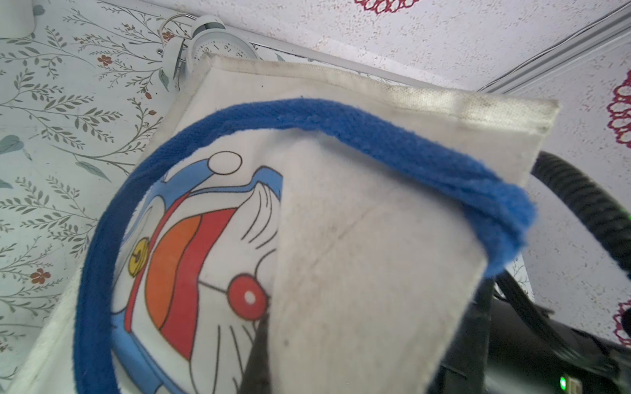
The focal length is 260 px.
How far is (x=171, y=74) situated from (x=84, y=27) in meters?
0.118

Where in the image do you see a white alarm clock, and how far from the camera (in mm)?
[210, 43], 317 mm

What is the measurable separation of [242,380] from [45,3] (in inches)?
18.07

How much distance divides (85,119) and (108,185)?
0.082 m

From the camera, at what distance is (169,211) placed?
132 mm

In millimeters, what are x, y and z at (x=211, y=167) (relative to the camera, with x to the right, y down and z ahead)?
(-61, -16, 141)

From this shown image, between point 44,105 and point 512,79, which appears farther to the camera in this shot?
point 512,79

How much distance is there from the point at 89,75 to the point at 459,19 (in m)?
0.607

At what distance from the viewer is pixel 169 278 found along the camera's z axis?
0.119m

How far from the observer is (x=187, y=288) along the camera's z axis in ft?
0.384

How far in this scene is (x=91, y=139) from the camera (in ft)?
0.858

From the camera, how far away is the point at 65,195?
0.240 metres

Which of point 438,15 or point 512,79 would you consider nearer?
point 438,15

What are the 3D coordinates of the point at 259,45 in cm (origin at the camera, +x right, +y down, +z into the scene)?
(-9.6, -24.0, 41.2)

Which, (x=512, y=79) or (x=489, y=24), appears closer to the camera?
(x=489, y=24)

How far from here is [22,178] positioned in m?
0.225

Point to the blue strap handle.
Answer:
(329, 124)

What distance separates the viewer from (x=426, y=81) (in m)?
0.652

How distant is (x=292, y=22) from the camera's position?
0.433 m
